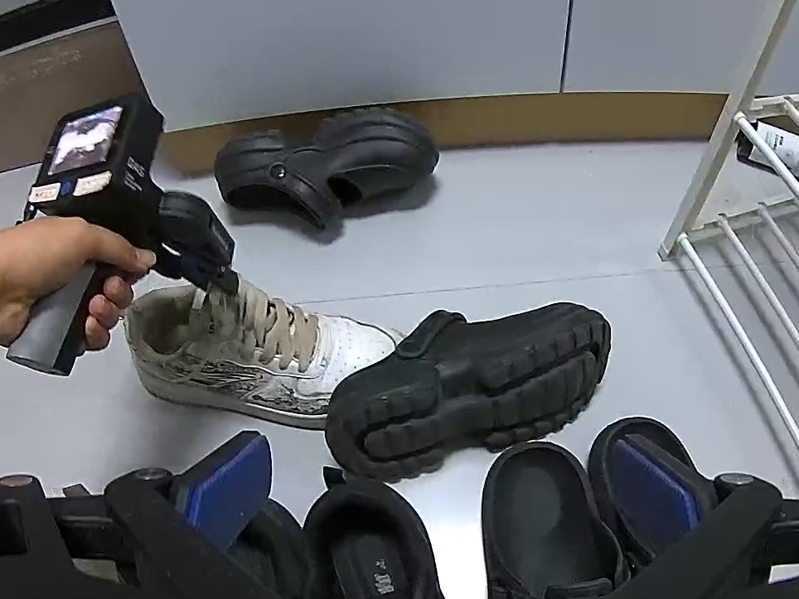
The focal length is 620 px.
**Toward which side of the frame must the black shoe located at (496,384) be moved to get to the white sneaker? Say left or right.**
left

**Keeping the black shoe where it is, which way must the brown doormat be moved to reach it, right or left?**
right

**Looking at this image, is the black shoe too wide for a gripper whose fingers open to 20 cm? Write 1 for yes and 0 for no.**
0

